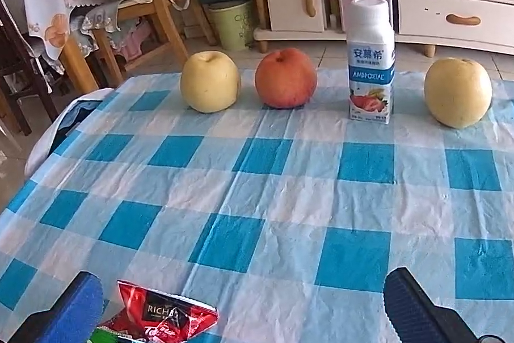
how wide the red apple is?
7.5 centimetres
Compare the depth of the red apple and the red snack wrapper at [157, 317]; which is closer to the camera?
the red snack wrapper
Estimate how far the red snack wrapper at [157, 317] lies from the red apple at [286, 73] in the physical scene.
29.5 centimetres
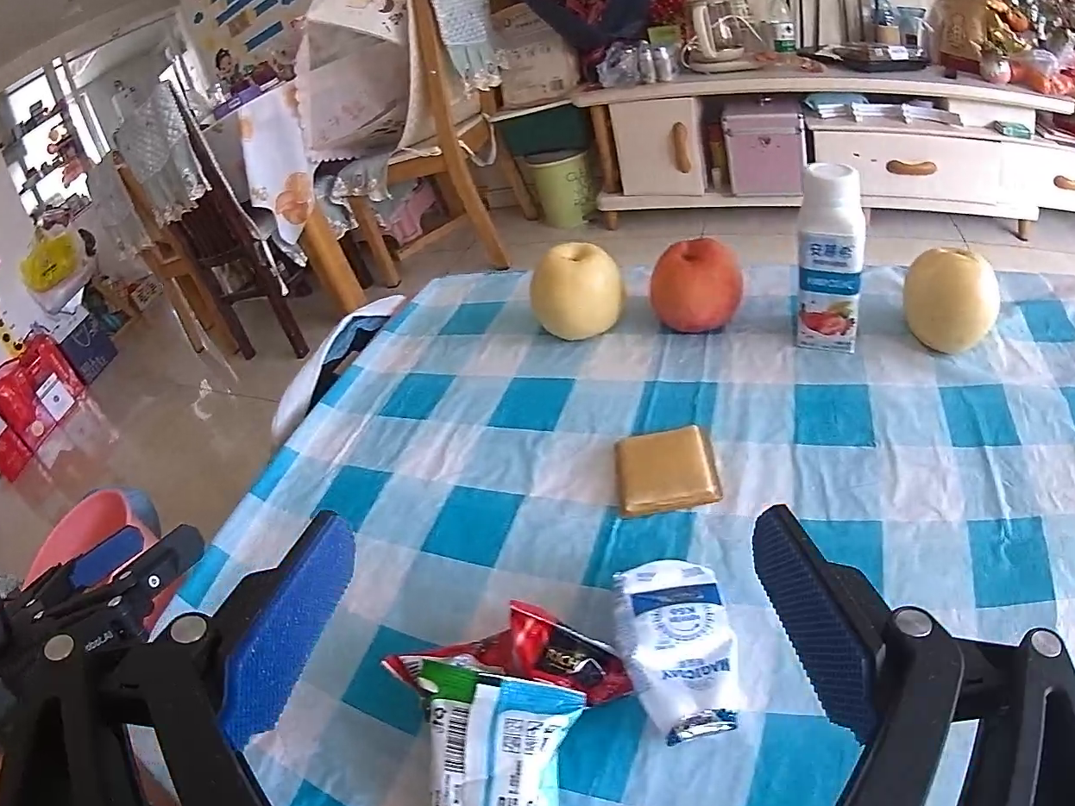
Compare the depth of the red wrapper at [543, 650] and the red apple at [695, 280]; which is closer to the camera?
the red wrapper
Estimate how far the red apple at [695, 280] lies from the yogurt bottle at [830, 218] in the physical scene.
11.6 centimetres
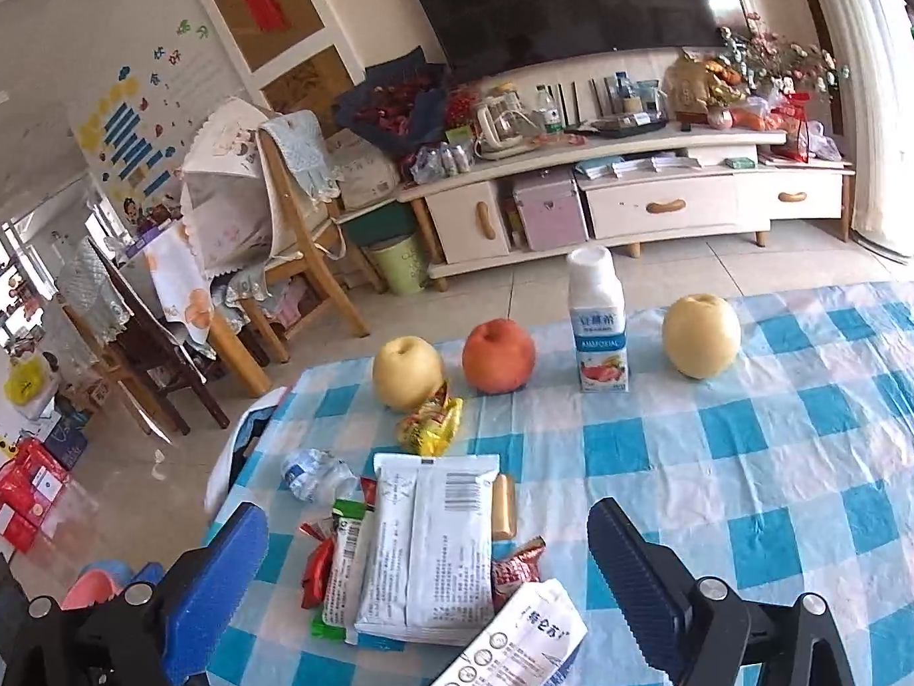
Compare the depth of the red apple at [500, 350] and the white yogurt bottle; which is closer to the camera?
the white yogurt bottle
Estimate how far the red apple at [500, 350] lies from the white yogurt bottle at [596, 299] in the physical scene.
11.2 centimetres
